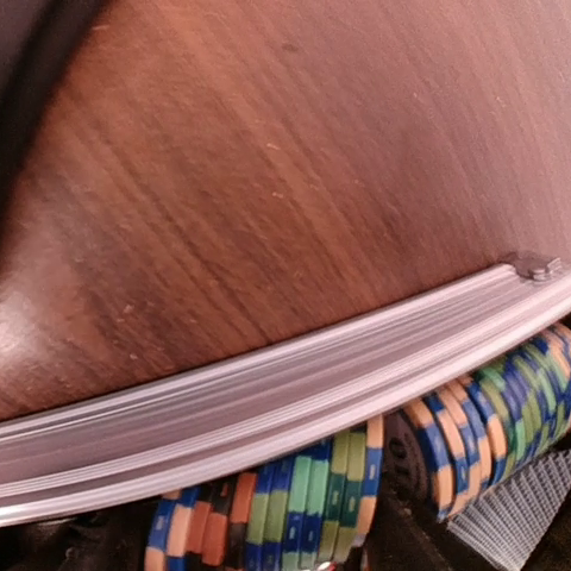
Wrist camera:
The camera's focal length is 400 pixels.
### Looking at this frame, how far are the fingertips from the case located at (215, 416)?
approx. 3.5 centimeters

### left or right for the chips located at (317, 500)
right

